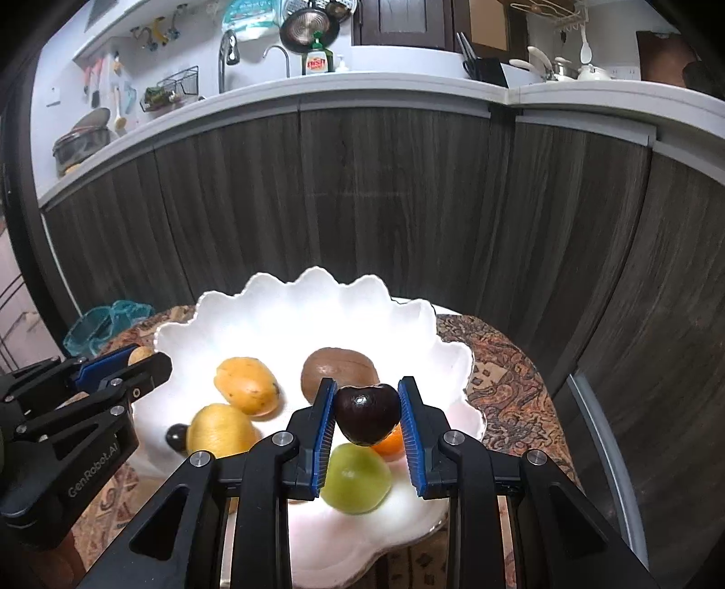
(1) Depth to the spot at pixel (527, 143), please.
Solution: approximately 0.393 m
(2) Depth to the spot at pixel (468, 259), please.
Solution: approximately 0.657 m
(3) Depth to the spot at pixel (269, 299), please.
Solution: approximately 0.288 m
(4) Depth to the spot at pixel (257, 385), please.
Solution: approximately 0.210 m
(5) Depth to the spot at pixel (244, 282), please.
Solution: approximately 0.707 m
